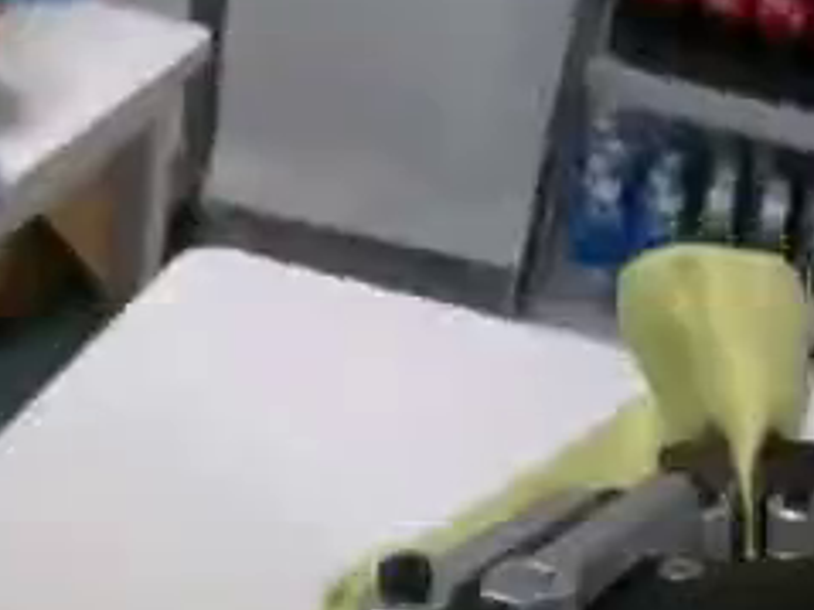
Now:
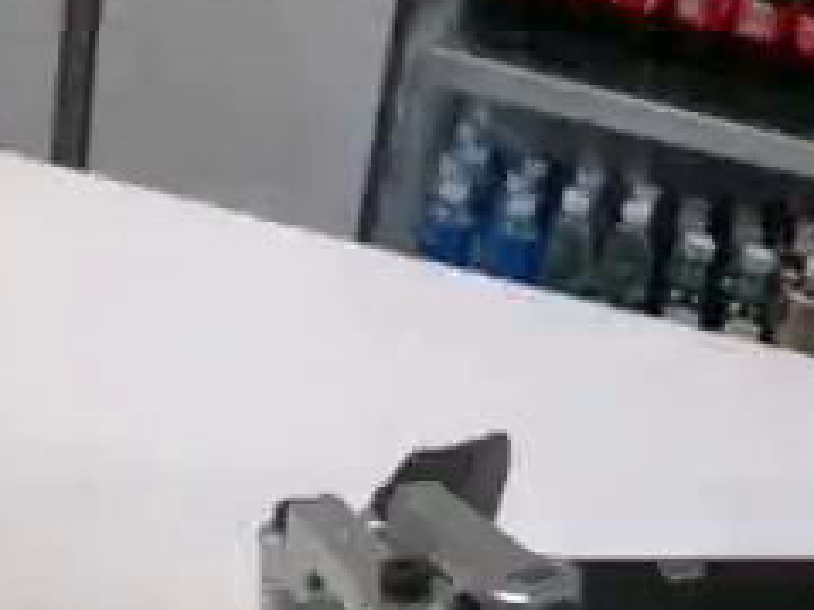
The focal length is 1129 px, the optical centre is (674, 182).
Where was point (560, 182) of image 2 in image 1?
[702, 180]
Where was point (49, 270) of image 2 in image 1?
[461, 415]
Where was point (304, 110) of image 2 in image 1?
[426, 83]
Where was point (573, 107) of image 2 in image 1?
[722, 116]
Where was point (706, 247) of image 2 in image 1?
out of view
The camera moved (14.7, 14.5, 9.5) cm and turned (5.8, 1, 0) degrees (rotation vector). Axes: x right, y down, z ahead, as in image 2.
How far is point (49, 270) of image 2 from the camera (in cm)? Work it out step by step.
In image 1: (461, 415)
Lens distortion: small
With the camera's turn undone = (461, 415) rotated by (-5.8, -1, 0) degrees = (435, 538)
Shift in x = 435 - 49 = 386 px
Pixels from centre = 435 - 674 = -239 px
Depth = (focal length × move right - pixels from centre × move ahead) / shift = (1129 × 14.7 - (-239) × 9.5) / 386 = (16596.3 - (-2270.5)) / 386 = 18866.8 / 386 = 48.9 cm
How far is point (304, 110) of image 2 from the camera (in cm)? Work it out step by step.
In image 1: (426, 83)
Lens distortion: small
With the camera's turn undone = (426, 83) rotated by (-5.8, -1, 0) degrees = (406, 197)
Shift in x = 406 - 304 = 102 px
Pixels from centre = 406 - 674 = -268 px
Depth = (focal length × move right - pixels from centre × move ahead) / shift = (1129 × 14.7 - (-268) × 9.5) / 102 = (16596.3 - (-2546)) / 102 = 19142.3 / 102 = 187.7 cm
